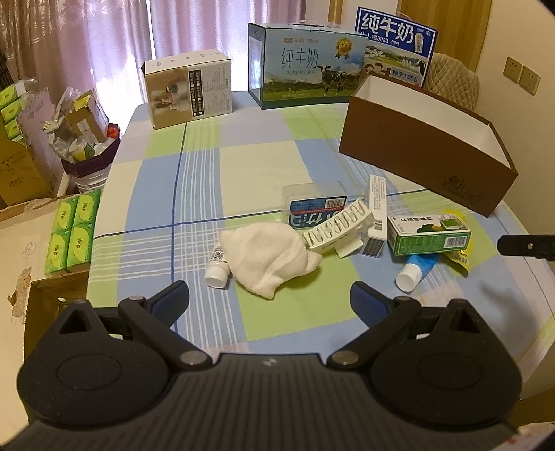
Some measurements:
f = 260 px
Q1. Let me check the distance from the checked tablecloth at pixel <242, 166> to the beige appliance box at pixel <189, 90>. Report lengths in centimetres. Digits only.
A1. 22.3

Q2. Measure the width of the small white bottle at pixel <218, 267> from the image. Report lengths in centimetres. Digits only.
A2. 2.7

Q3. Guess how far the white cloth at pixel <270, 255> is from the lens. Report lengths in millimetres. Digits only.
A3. 266

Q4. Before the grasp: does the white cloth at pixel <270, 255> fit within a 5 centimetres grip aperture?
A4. Nope

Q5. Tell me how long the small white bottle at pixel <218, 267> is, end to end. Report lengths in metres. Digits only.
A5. 0.041

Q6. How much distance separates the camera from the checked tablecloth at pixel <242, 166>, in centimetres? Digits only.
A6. 43.1

